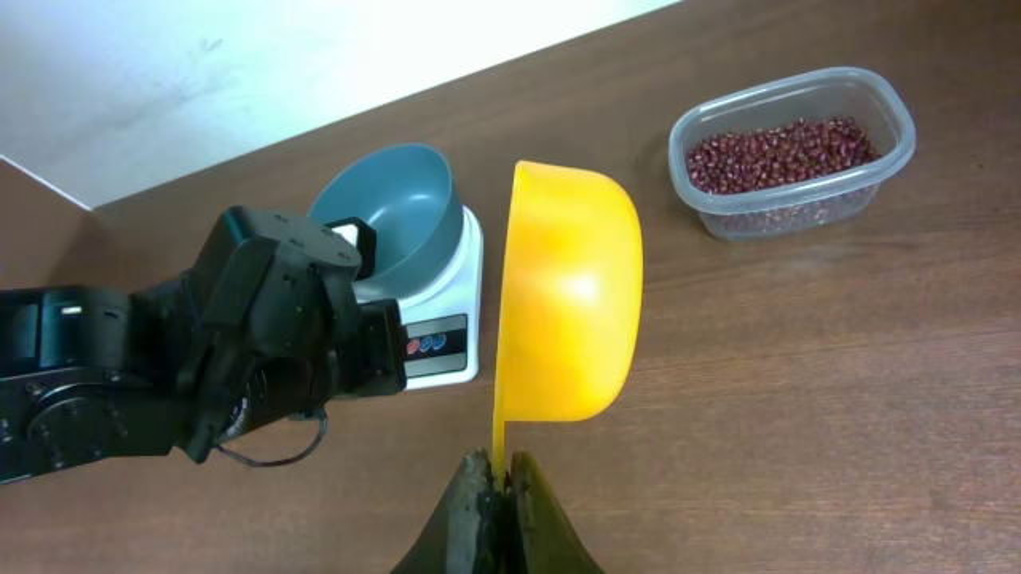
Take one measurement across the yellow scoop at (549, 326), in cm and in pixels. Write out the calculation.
True size ≈ 2.7 cm
Opposite edges: (500, 322), (635, 334)
Size in pixels = √((635 - 500)² + (334 - 322)²) = 136 px
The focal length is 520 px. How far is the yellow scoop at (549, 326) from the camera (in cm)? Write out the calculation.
Depth = focal length × true size / size in pixels = 520 × 2.7 / 136 = 10.3 cm
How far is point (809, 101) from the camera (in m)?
0.420
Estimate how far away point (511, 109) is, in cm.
67.0
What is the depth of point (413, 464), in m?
0.447
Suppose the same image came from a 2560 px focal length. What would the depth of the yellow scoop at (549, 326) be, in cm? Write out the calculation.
Depth = focal length × true size / size in pixels = 2560 × 2.7 / 136 = 50.8 cm
